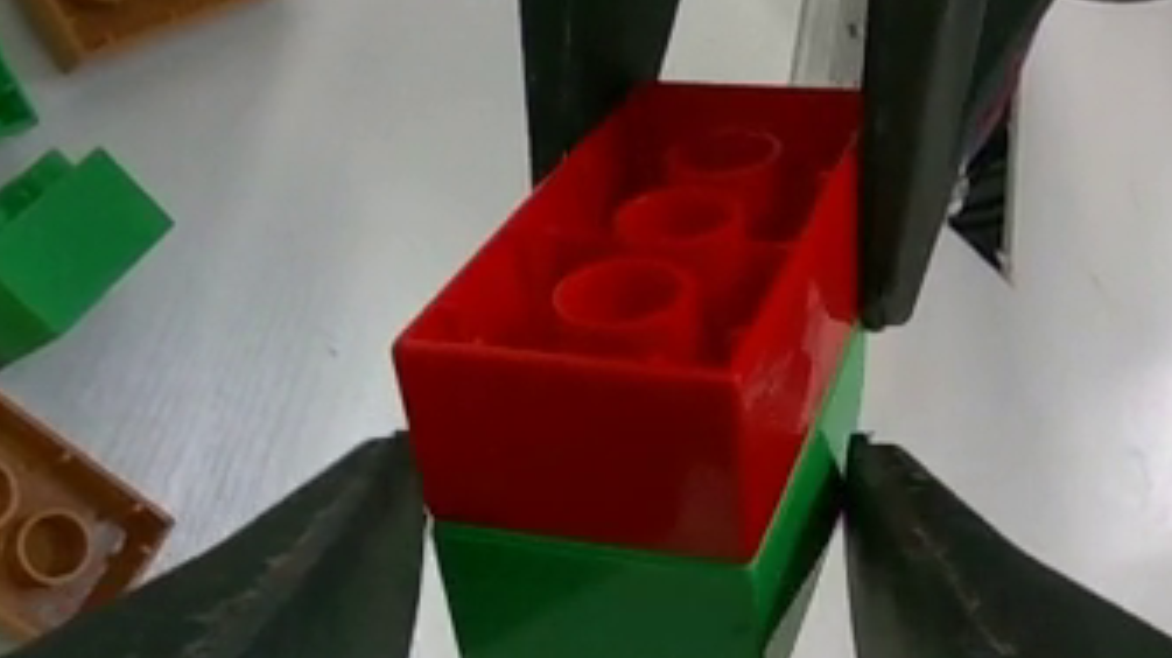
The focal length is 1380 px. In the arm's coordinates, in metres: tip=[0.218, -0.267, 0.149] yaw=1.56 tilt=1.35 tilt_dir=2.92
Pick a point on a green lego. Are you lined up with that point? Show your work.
Green lego: at (624, 603)
Going straight down, the gripper lands at: (626, 476)
Error right in the image ≈ -0.014 m
Error up in the image ≈ -0.018 m
Image right, in the arm's axes = (cos(yaw), sin(yaw)) = (cos(1.56), sin(1.56)) = (0.011, 1.000)
Image up, in the arm's axes = (-sin(yaw), cos(yaw)) = (-1.000, 0.011)
Move = error right * image right + error up * image up = -0.014 * (0.011, 1.000) + (-0.018) * (-1.000, 0.011) = (0.018, -0.014) m
New position = tip + move = (0.218, -0.267) + (0.018, -0.014) = (0.236, -0.281) m
Length of the move = sqrt(0.018^2 + (-0.014)^2) = 0.023 m
Lined up (within 0.02 m)? 0.023 >= 0.02, so no
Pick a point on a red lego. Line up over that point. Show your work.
Red lego: at (641, 306)
Going straight down, the gripper lands at: (626, 476)
Error right in the image ≈ -0.017 m
Error up in the image ≈ 0.009 m
Image right, in the arm's axes = (cos(yaw), sin(yaw)) = (cos(1.56), sin(1.56)) = (0.011, 1.000)
Image up, in the arm's axes = (-sin(yaw), cos(yaw)) = (-1.000, 0.011)
Move = error right * image right + error up * image up = -0.017 * (0.011, 1.000) + 0.009 * (-1.000, 0.011) = (-0.009, -0.017) m
New position = tip + move = (0.218, -0.267) + (-0.009, -0.017) = (0.209, -0.284) m
Length of the move = sqrt((-0.009)^2 + (-0.017)^2) = 0.019 m
Lined up before moving (within 0.02 m)? 0.019 < 0.02, so yes
